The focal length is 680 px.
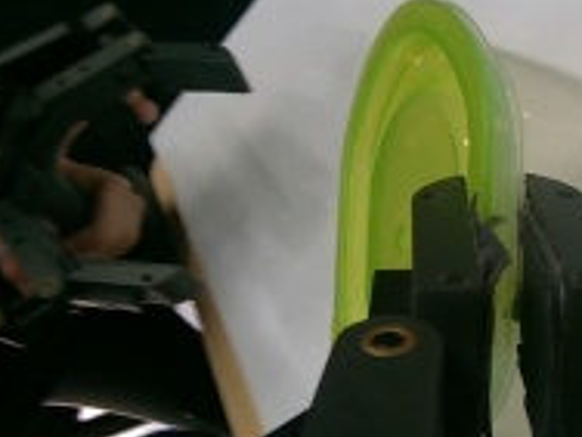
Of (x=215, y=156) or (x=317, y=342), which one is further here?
(x=215, y=156)

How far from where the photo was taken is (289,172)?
336 millimetres

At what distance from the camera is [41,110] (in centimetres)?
29.3

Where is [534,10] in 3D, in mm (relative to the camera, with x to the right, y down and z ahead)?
(92, -80, 243)

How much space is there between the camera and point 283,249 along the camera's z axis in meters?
0.314

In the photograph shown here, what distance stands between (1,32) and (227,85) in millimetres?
985

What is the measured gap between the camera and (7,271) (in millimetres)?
273

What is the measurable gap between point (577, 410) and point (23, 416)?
16.42 inches

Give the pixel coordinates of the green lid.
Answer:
[425,156]

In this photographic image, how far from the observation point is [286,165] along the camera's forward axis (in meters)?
0.342

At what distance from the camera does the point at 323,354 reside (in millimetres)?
263

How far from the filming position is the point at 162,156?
467 millimetres

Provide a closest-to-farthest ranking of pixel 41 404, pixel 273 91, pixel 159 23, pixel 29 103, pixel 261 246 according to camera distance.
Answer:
pixel 29 103, pixel 261 246, pixel 273 91, pixel 41 404, pixel 159 23

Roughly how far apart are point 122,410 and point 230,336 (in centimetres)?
20.1

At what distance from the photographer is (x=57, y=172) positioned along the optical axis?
1.035 feet

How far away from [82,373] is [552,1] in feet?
1.210

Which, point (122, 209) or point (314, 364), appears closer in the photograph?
point (314, 364)

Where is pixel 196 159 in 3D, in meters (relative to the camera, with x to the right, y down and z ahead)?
(-0.054, -0.036, 0.425)
